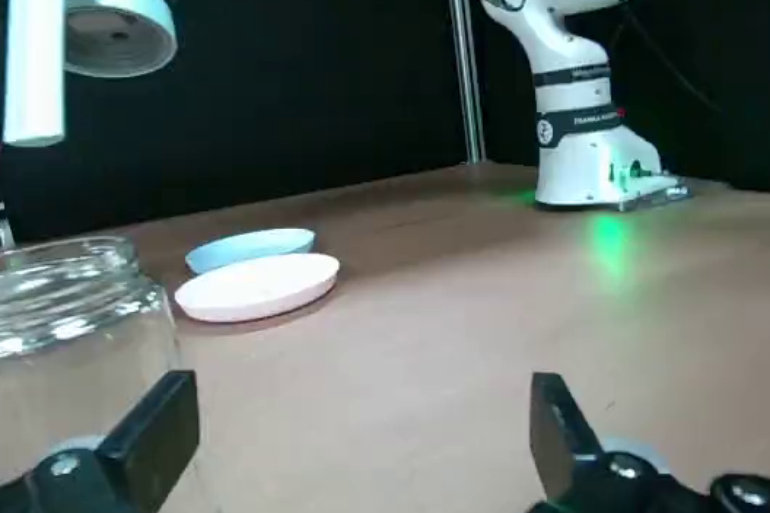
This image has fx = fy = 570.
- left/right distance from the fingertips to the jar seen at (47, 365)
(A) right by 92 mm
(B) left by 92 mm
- B
